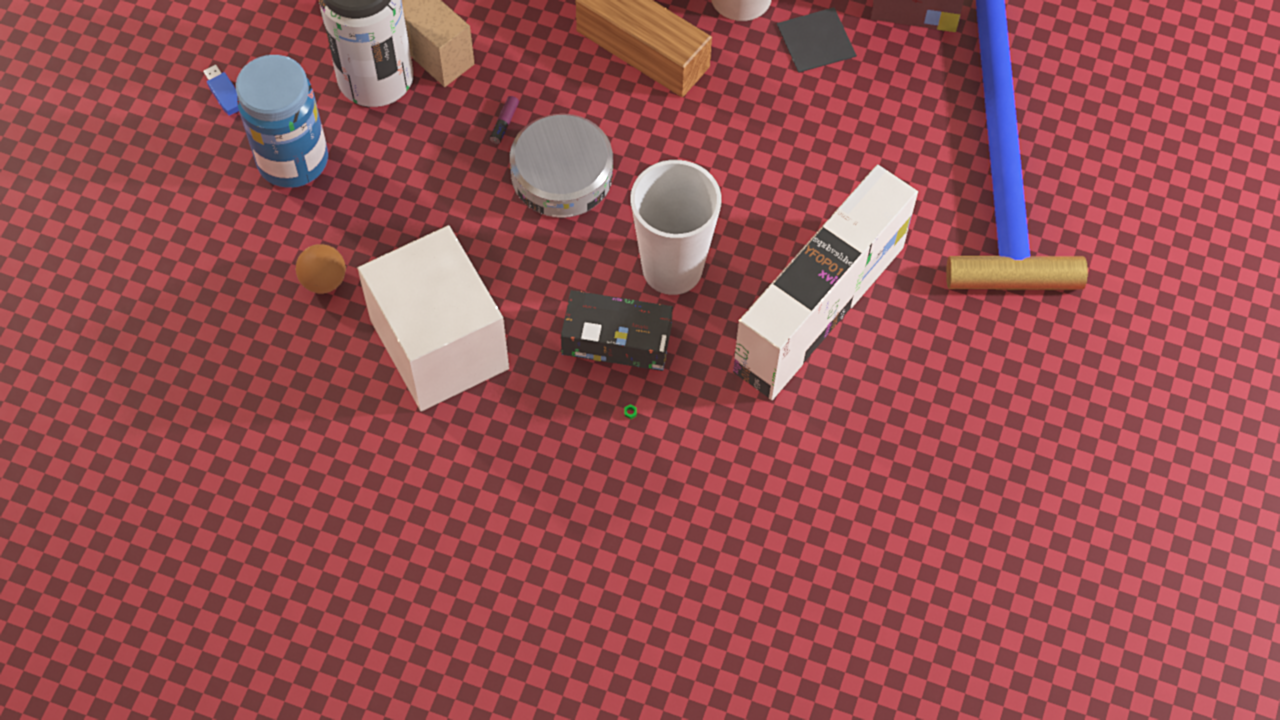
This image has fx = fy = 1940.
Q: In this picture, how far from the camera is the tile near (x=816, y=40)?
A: 1.70 m.
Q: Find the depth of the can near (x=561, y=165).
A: 1.60 m.
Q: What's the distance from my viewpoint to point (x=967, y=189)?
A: 1.63 m.
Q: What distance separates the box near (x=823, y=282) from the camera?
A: 1.49 m.
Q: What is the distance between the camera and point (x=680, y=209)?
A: 1.56 m.
